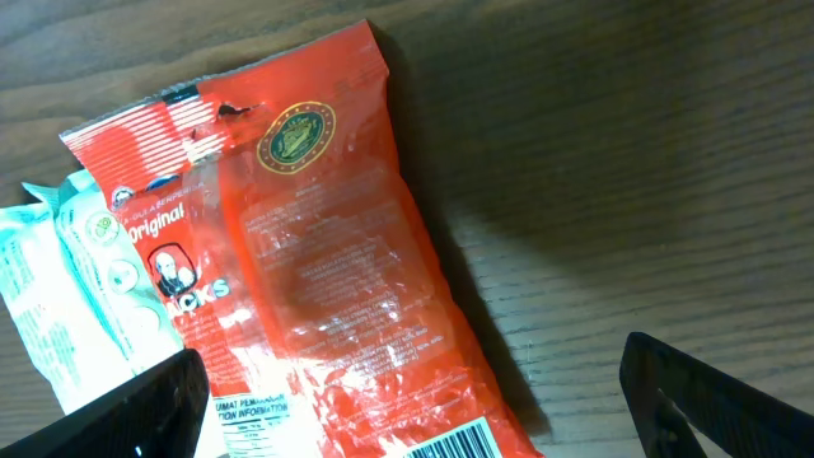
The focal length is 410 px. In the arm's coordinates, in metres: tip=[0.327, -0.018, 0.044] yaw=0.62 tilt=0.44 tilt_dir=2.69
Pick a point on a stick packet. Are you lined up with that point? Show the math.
Stick packet: pixel (242, 166)
Going straight down, the gripper lands at: (424, 340)
Offset right in the image: about -0.060 m
Offset up in the image: about 0.052 m
Image right, in the arm's axes = (cos(yaw), sin(yaw)) = (cos(0.62), sin(0.62)) = (0.814, 0.581)
Image up, in the arm's axes = (-sin(yaw), cos(yaw)) = (-0.581, 0.814)
Move = offset right * image right + offset up * image up = -0.060 * (0.814, 0.581) + 0.052 * (-0.581, 0.814) = (-0.079, 0.007) m
Target = tip + move = (0.327, -0.018) + (-0.079, 0.007) = (0.248, -0.011) m
Distance to move = sqrt((-0.079)^2 + 0.007^2) = 0.079 m
Lined up (within 0.02 m)? 0.079 >= 0.02, so no
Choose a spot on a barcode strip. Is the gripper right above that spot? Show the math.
Barcode strip: pixel (473, 434)
Going straight down, the gripper lands at: (424, 340)
Offset right in the image: about 0.015 m
Offset up in the image: about -0.028 m
Image right, in the arm's axes = (cos(yaw), sin(yaw)) = (cos(0.62), sin(0.62)) = (0.814, 0.581)
Image up, in the arm's axes = (-sin(yaw), cos(yaw)) = (-0.581, 0.814)
Move = offset right * image right + offset up * image up = 0.015 * (0.814, 0.581) + (-0.028) * (-0.581, 0.814) = (0.028, -0.014) m
Target = tip + move = (0.327, -0.018) + (0.028, -0.014) = (0.355, -0.032) m
Distance to move = sqrt(0.028^2 + (-0.014)^2) = 0.031 m
Lined up (within 0.02 m)? 0.031 >= 0.02, so no
